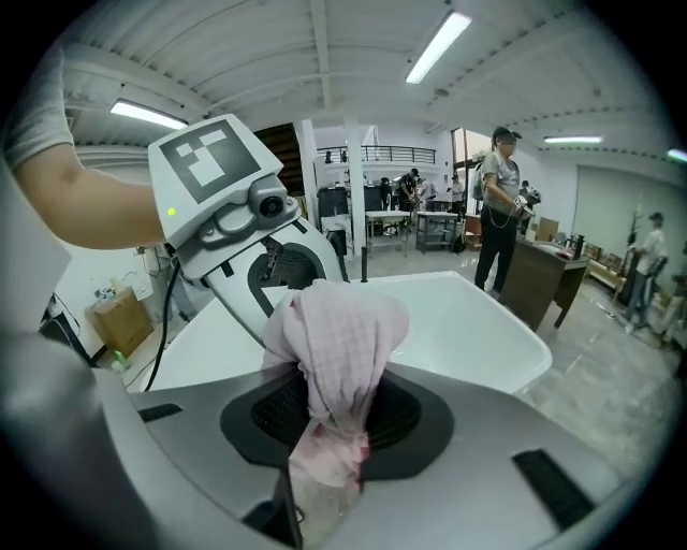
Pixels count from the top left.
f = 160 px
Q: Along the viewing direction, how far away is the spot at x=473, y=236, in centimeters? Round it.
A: About 288 centimeters.
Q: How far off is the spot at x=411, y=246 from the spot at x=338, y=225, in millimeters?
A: About 1758 millimeters.
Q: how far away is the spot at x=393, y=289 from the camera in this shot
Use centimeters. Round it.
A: About 87 centimeters.
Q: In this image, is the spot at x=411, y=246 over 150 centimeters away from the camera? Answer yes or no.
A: Yes.
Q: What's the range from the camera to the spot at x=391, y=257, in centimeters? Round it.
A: About 290 centimeters.
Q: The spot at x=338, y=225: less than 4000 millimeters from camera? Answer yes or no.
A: Yes.
